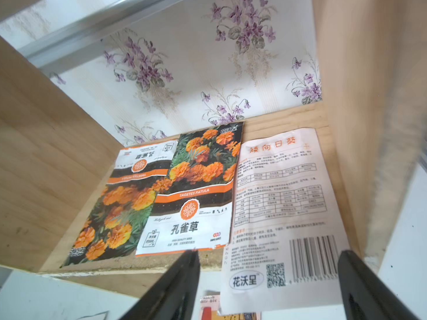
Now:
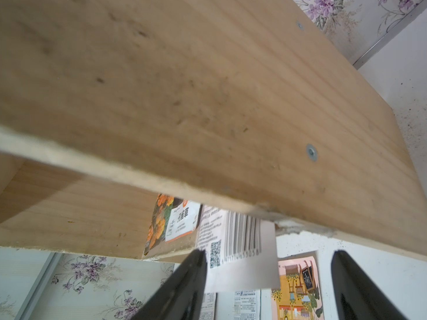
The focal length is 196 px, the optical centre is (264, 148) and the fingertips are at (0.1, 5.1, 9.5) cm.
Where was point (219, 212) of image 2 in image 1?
[273, 238]
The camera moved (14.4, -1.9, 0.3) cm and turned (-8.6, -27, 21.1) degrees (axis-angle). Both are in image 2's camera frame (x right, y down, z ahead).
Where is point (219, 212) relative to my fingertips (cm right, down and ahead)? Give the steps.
In image 1: (273, 238)
Lens distortion: small
Without the rotation = (273, 238) rotated by (8.6, 27, -21.1) degrees = (403, 189)
Disparity in x = 403 - 219 = 184 px
Pixels from centre = 403 - 264 = 139 px
Depth = (focal length × move right - pixels from centre × move ahead) / disparity = (196 × 14.4 - 139 × 0.3) / 184 = (2822.4 - 41.7) / 184 = 2780.7 / 184 = 15.1 cm
Right of the camera ≈ -3.5 cm
Down from the camera ≈ 4.6 cm
Offset = (right, down, depth) - fingertips = (-3.5, 4.6, 15.1) - (0.1, 5.1, 9.5) = (-3.6, -0.5, 5.6) cm
Would closing now pinch that exact spot? no
